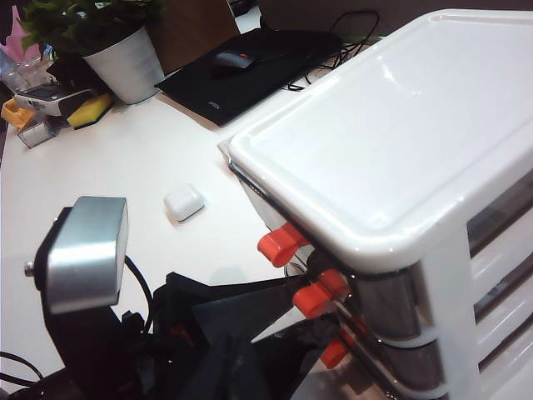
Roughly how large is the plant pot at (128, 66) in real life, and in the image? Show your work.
True size ≈ 13.3 cm
Edge pixels: (106, 82), (156, 56)
Apparent size = √((156 - 106)² + (82 - 56)²) = 56 px
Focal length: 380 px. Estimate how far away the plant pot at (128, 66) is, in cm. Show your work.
Distance = focal length × true size / apparent size = 380 × 13.3 / 56 = 90.2 cm
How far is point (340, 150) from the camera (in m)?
0.171
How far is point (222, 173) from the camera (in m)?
0.516
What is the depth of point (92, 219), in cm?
15.8
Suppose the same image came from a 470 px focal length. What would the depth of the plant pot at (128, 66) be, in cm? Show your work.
Distance = focal length × true size / apparent size = 470 × 13.3 / 56 = 111.6 cm
